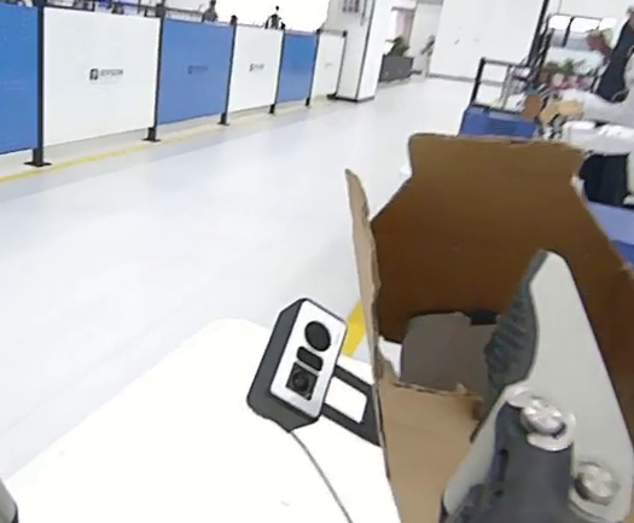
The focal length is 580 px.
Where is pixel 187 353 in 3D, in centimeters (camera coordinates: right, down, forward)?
(-17.3, 12.5, 77.2)

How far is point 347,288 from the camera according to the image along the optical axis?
2.791 m

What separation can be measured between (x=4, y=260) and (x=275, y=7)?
5129 mm

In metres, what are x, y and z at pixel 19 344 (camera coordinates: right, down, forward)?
(-0.999, 0.288, 1.837)

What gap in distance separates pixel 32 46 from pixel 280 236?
78.64 inches

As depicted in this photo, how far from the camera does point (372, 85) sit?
23.414 ft

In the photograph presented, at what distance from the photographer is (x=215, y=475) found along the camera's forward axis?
58.5 cm

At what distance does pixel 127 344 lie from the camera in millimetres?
1993

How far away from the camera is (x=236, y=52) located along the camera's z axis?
541.1 cm

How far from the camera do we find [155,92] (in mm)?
4561

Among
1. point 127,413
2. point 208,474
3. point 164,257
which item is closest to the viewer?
point 208,474

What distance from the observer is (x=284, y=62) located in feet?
20.338

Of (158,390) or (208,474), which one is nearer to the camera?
(208,474)

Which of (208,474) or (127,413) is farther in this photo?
(127,413)

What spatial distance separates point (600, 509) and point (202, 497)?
527 millimetres

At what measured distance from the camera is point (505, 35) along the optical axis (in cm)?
737.9

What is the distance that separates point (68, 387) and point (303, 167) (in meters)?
3.301

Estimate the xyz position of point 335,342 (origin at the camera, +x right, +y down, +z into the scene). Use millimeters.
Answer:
(10, 45, 332)

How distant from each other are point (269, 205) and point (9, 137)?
5.702 ft

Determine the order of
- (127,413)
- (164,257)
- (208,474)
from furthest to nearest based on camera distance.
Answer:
(164,257), (127,413), (208,474)

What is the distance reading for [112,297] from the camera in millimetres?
2272

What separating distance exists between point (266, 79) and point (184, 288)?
4.071m
